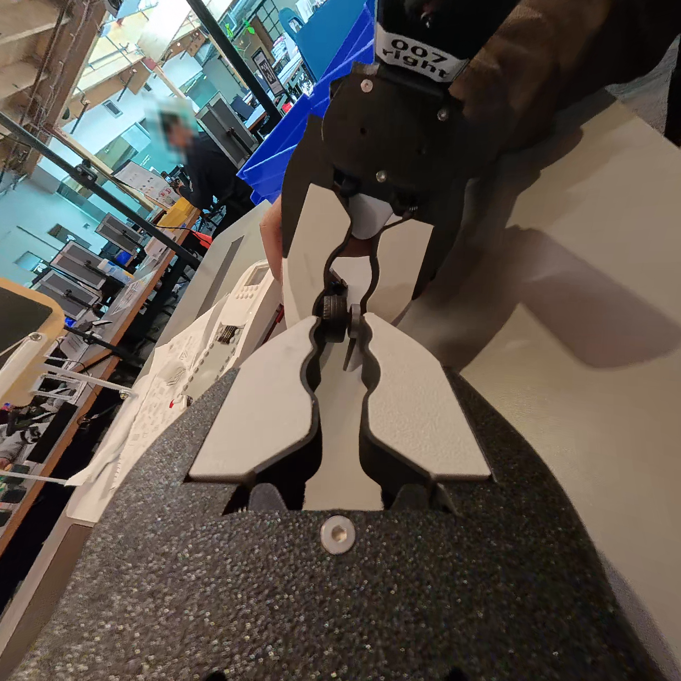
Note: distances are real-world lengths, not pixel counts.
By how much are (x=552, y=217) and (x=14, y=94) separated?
7815mm

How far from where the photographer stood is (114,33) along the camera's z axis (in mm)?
4677

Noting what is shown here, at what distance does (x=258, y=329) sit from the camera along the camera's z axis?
0.747 ft

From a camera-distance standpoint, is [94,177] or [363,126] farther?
[94,177]

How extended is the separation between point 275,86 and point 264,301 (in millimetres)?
3037

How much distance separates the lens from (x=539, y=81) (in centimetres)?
21.0

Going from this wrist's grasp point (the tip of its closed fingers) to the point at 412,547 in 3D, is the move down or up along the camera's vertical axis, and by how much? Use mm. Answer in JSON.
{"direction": "down", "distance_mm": 45}

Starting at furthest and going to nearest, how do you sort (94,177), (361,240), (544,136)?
(94,177) > (544,136) > (361,240)

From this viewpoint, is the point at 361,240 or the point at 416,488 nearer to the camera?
the point at 416,488

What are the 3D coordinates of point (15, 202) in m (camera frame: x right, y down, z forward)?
(-5.617, -2.387, 4.937)

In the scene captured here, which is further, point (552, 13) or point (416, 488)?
point (552, 13)

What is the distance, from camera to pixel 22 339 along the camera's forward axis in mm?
411

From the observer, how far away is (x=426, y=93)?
0.459ft

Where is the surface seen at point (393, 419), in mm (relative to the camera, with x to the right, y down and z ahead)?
(14, 21, 76)

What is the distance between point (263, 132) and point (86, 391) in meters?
4.35

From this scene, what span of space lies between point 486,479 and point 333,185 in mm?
146

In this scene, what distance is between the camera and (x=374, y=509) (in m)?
0.17

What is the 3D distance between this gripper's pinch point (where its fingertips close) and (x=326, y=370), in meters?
0.12

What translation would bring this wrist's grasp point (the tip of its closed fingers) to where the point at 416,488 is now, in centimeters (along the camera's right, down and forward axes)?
(1.6, 4.1, -8.4)

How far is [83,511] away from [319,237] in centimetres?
50.3

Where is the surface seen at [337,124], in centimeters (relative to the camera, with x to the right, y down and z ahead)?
(-0.2, -10.7, 14.1)

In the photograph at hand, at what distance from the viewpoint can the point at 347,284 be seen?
313mm

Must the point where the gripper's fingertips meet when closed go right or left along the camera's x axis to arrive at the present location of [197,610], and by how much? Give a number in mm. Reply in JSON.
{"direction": "left", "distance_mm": 20}

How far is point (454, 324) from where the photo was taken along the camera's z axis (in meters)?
0.21

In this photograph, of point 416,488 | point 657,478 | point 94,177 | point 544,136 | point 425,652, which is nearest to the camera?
point 425,652

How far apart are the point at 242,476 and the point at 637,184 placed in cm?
27.5

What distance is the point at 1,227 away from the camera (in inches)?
189.12
